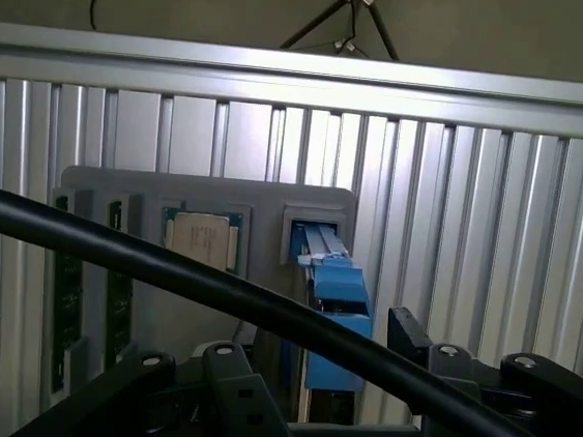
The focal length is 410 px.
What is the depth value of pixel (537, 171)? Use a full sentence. Pixel (537, 171) is at a depth of 11.2 inches.
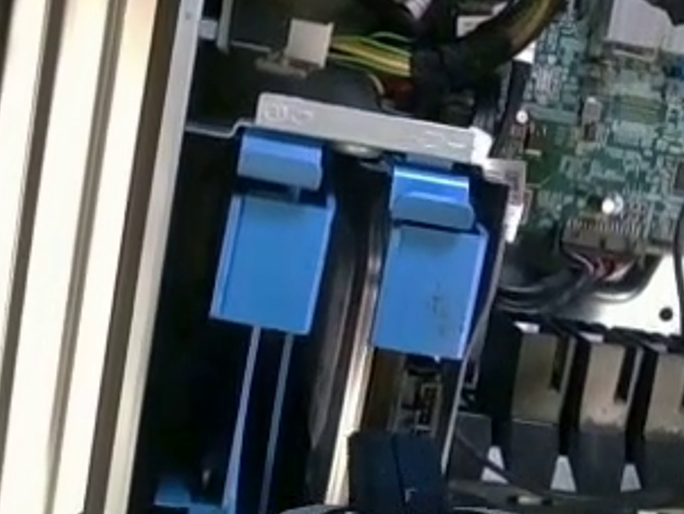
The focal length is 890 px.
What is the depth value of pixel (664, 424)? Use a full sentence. Pixel (664, 424) is at a depth of 10.5 inches.
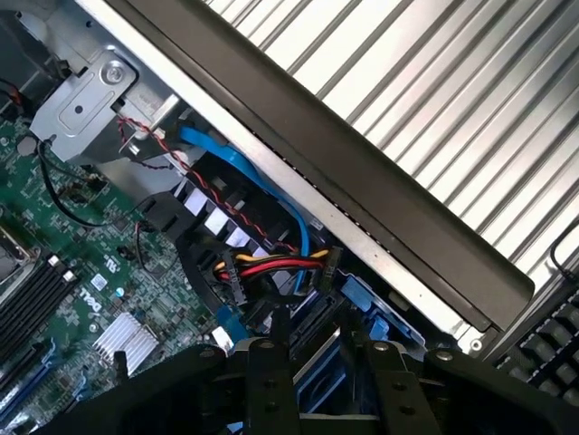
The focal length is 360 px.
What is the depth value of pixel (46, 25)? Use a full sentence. Pixel (46, 25) is at a depth of 10.7 inches.
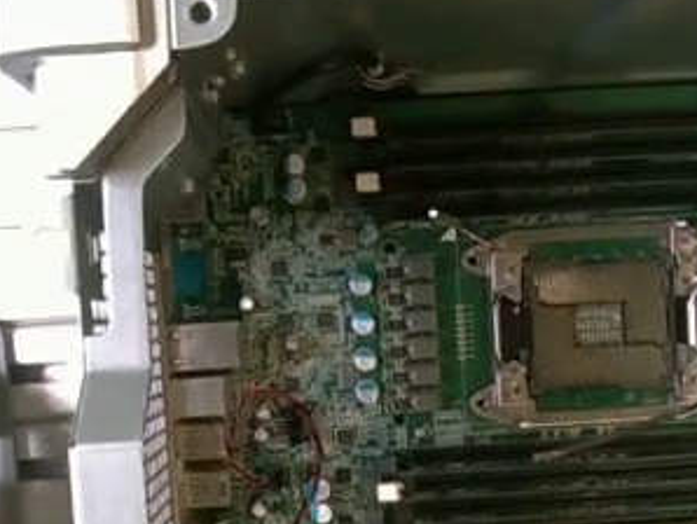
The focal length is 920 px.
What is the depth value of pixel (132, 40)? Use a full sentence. Pixel (132, 40) is at a depth of 8.3 inches.
